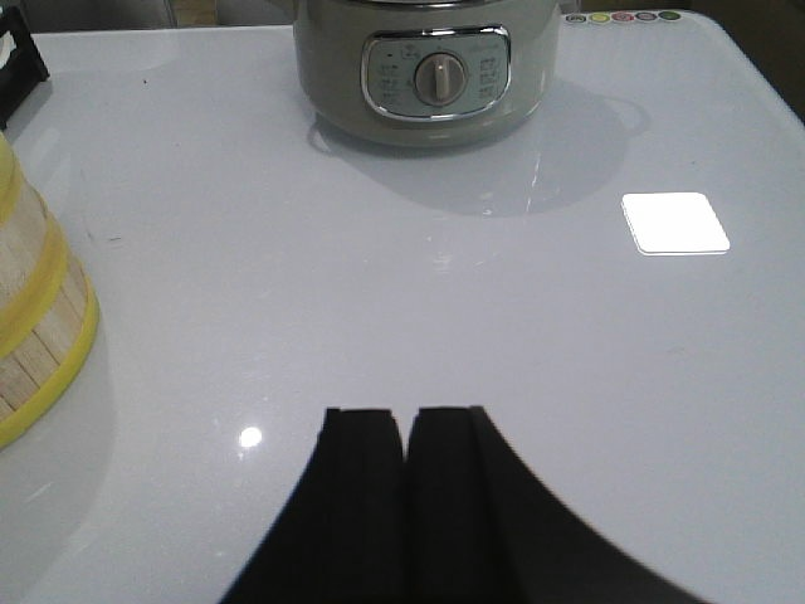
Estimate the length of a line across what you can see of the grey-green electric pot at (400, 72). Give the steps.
Physical span ≈ 22.7 cm
Edge pixels: (299, 72), (551, 72)
Span in pixels = 551 - 299 = 252 px
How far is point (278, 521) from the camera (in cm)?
8.3
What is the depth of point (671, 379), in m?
0.391
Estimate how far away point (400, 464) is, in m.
0.102
